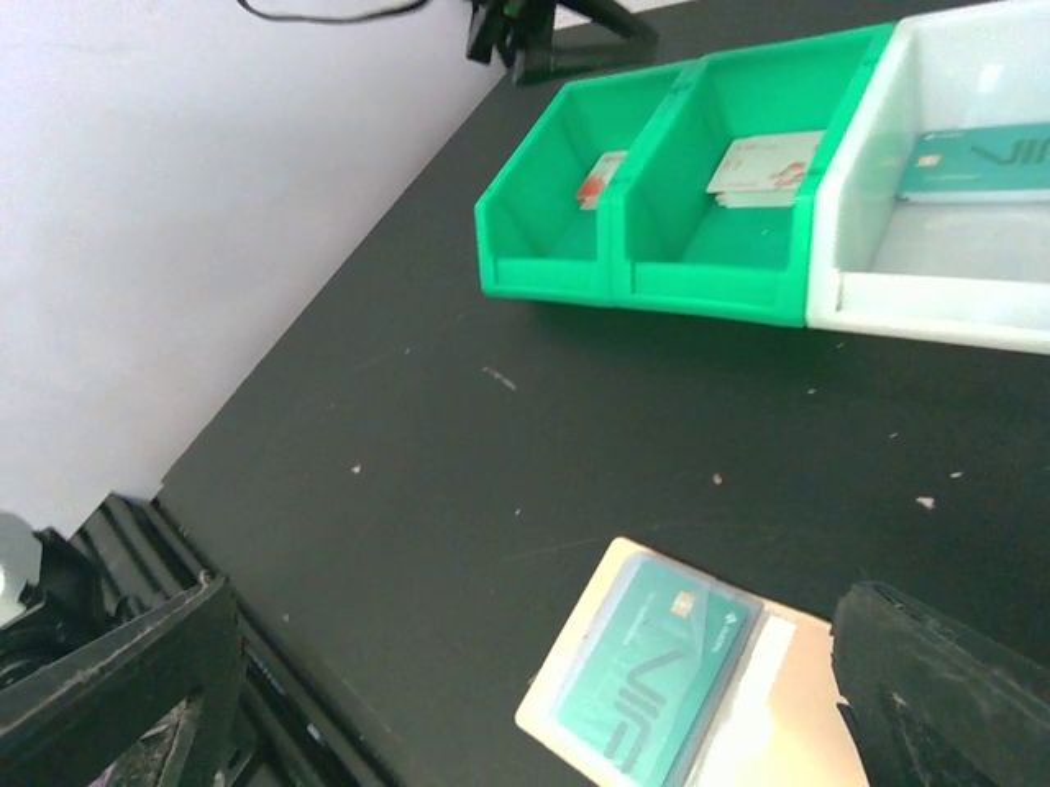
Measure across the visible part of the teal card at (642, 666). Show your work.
Actual size ≈ 6.3 cm
Opposite edges: (589, 642), (717, 701)
Size in the image = √((717 − 589)² + (701 − 642)²) = 141 px
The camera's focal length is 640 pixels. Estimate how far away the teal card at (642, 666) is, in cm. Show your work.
Depth = focal length × actual size ÷ size in the image = 640 × 6.3 ÷ 141 = 28.6 cm
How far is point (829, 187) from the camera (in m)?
0.309
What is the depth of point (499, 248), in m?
0.483
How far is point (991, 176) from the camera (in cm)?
35.2
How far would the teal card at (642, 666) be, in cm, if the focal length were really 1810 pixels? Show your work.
Depth = focal length × actual size ÷ size in the image = 1810 × 6.3 ÷ 141 = 80.9 cm
